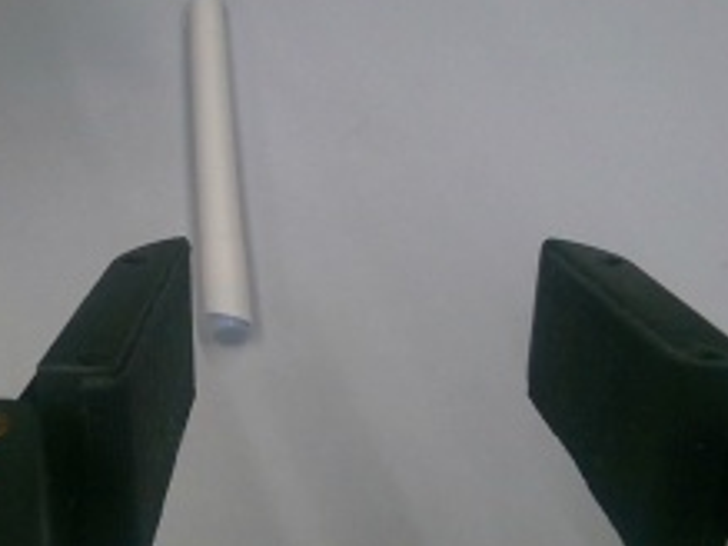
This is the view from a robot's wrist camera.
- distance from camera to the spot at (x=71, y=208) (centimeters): 21.8
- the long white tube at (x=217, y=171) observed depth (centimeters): 22.6
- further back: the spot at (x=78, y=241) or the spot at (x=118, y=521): spot at (x=78, y=241)
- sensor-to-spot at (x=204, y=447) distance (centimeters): 18.3
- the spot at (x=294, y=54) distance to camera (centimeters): 26.3
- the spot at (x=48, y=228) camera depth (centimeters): 21.4
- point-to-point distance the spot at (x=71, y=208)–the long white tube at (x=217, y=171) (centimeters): 4.7
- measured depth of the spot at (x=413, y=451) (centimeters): 18.8
